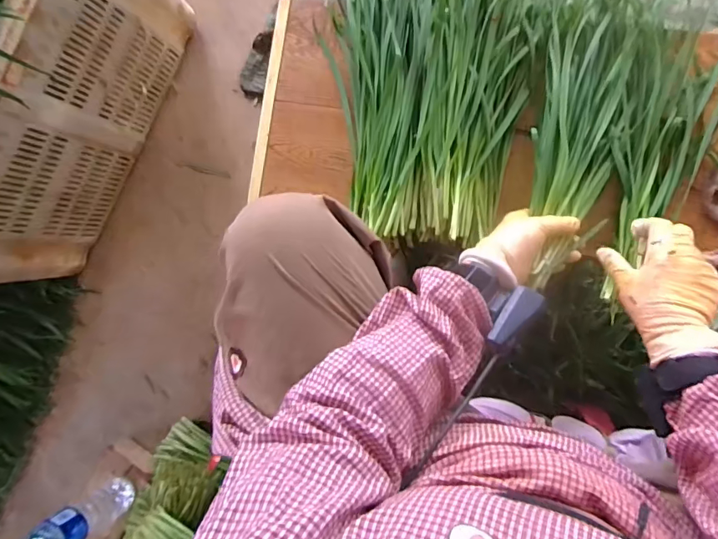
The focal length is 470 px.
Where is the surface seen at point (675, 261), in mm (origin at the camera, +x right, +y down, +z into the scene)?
(311, -7, 432)

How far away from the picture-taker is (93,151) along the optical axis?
33.32 inches

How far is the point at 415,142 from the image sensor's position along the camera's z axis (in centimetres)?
57.1

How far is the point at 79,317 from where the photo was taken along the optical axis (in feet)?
3.240

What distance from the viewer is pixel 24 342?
3.334 ft

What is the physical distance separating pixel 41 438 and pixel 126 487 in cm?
25.3

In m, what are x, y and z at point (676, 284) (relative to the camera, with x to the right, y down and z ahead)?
(0.310, 0.015, 0.430)

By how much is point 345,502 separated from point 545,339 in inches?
18.16

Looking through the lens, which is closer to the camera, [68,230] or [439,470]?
[439,470]

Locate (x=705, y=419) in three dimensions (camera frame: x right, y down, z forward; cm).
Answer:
(28.9, 12.5, 37.2)

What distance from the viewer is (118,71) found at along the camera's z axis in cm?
80.3

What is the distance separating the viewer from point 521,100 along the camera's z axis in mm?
563

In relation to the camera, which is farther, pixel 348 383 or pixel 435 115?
pixel 435 115

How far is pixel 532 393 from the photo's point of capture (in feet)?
2.301

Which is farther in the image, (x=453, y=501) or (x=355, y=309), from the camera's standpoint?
(x=355, y=309)

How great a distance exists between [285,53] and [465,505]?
1.973 feet

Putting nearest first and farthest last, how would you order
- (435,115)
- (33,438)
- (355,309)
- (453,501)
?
(453,501)
(355,309)
(435,115)
(33,438)

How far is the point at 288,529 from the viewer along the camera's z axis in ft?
0.931

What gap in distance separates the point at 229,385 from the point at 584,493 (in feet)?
1.088

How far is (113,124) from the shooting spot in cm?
85.1

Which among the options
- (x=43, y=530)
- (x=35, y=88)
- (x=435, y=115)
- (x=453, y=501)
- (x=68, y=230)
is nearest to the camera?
(x=453, y=501)

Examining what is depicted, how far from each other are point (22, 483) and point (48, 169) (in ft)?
2.309

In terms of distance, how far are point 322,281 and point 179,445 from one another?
600 mm
